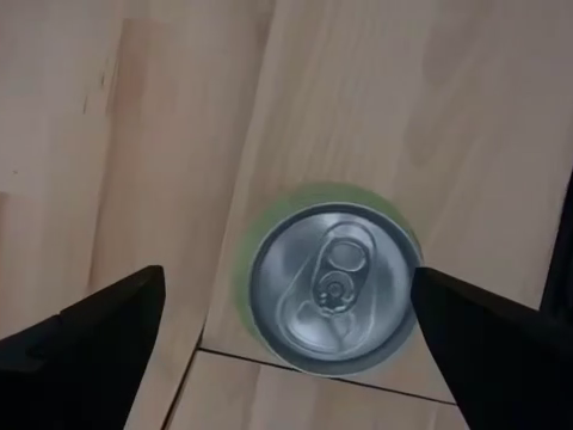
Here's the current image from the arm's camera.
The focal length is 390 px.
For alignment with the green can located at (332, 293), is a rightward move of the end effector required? yes
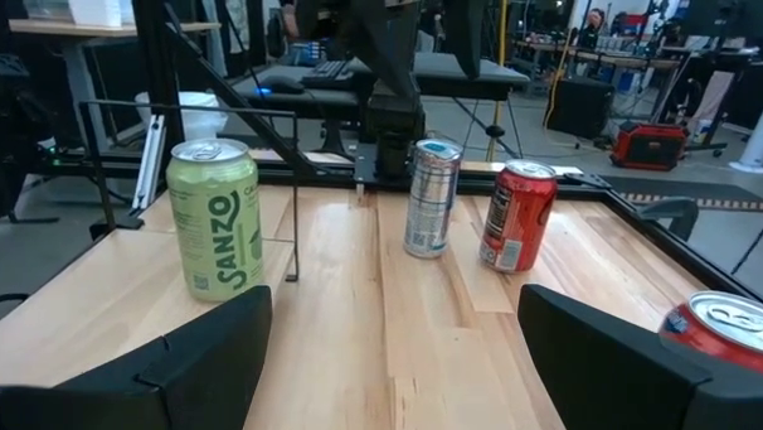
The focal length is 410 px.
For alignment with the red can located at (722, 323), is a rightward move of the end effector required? yes
